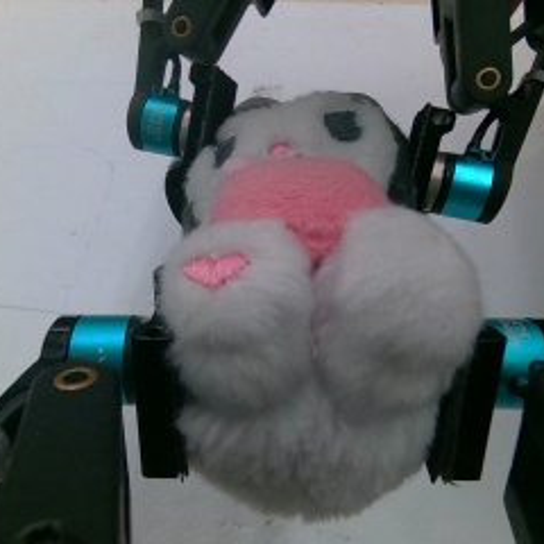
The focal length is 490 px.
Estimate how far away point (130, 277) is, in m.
0.288
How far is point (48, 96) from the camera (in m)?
0.384
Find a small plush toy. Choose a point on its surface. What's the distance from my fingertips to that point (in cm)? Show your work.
Where the fingertips would meet: pixel (289, 304), depth ≈ 11.4 cm
Small plush toy: pixel (323, 293), depth ≈ 6.3 cm
Ahead = object depth − fingertip depth = 6.3 − 11.4 = -5.1 cm
Right of the fingertips ≈ 0.0 cm
Down from the fingertips ≈ -0.5 cm
Straight-line distance = √(ahead² + right² + down²) = √((-5.1)² + 0.0² + (-0.5)²) = 5.1 cm
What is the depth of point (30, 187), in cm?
33.3
